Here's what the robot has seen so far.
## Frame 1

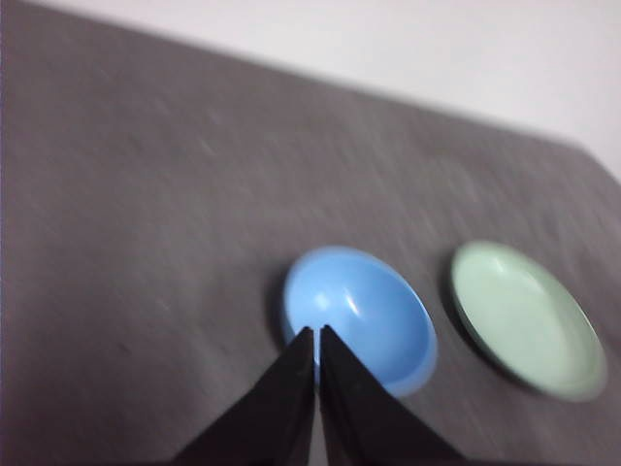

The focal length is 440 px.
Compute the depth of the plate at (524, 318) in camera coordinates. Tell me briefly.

537 millimetres from the camera.

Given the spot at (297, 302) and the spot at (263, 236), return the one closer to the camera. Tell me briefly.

Closer: the spot at (297, 302)

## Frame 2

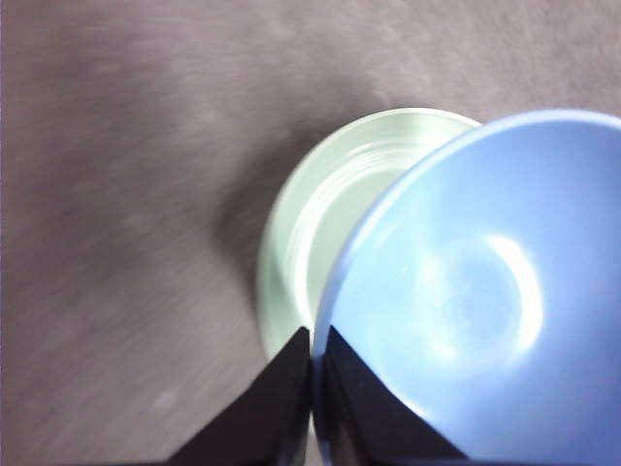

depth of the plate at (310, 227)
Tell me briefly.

Maybe 246 millimetres.

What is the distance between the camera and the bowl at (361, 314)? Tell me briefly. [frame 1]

419 millimetres or so.

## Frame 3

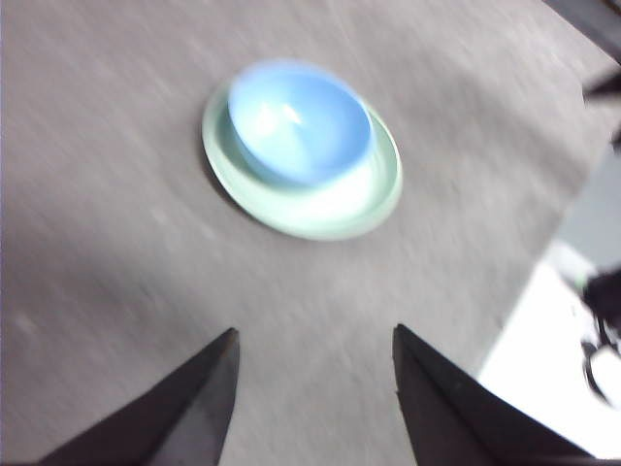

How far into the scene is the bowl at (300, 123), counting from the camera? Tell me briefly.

Maybe 477 millimetres.

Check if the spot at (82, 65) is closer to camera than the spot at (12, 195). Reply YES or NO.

NO.

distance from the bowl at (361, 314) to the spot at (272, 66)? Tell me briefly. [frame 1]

Close to 481 millimetres.

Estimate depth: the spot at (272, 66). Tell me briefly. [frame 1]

The spot at (272, 66) sits about 726 millimetres away.

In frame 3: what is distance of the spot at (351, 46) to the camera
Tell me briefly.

It's about 571 millimetres away.

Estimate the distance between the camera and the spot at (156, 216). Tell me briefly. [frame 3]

It's roughly 379 millimetres from the lens.

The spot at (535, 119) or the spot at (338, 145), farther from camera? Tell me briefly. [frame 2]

That would be the spot at (338, 145).

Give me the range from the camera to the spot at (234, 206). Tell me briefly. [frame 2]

It's roughly 244 millimetres from the lens.

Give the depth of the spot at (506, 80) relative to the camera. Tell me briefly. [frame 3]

Approximately 644 millimetres.

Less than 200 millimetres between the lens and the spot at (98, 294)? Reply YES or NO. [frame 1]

NO.

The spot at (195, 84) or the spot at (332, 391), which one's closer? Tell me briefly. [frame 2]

It looks like the spot at (332, 391) is nearer.

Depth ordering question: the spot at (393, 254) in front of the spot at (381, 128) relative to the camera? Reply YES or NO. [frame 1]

YES.

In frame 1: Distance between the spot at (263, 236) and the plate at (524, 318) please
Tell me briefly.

Just about 333 millimetres.

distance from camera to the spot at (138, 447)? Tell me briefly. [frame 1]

Roughly 286 millimetres.

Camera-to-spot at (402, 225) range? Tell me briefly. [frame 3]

It's roughly 461 millimetres from the lens.

